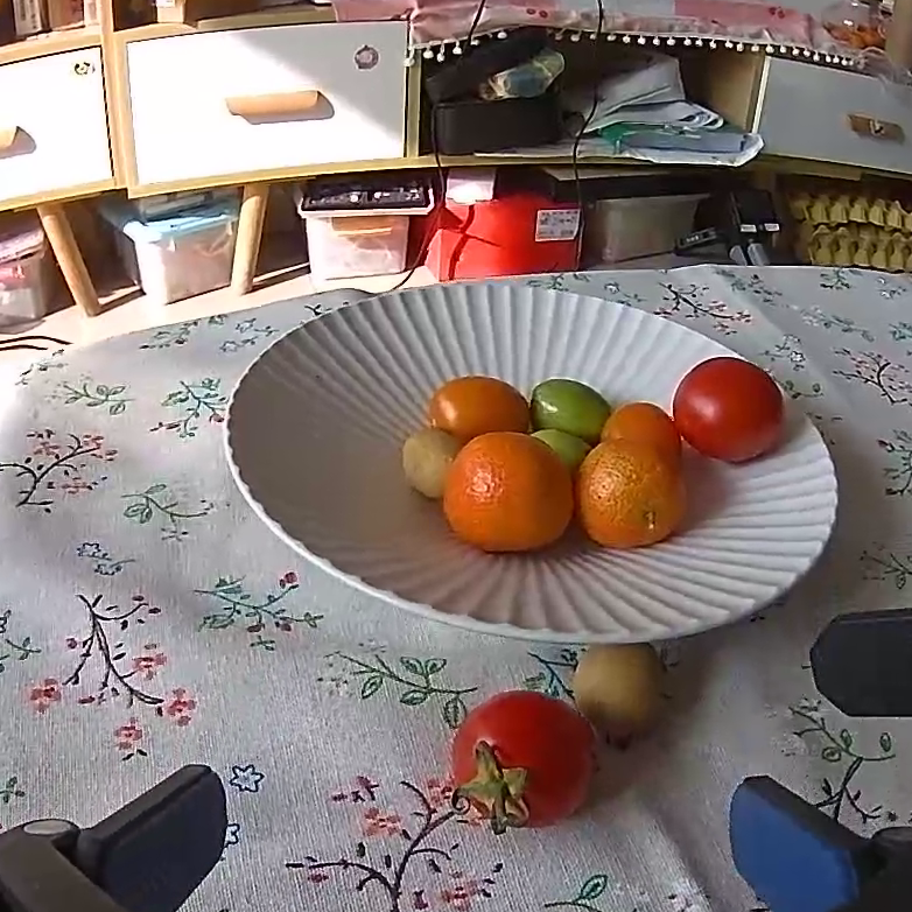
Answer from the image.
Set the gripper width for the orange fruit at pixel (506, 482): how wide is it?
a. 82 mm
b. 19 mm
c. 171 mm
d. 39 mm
d
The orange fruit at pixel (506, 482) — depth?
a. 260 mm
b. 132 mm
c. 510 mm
a
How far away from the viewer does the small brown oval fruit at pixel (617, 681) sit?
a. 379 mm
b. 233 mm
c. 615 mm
b
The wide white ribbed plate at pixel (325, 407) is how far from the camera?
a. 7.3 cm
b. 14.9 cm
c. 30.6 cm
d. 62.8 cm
c
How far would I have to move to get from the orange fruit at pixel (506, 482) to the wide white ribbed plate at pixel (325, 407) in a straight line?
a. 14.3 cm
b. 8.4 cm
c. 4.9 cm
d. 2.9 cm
b
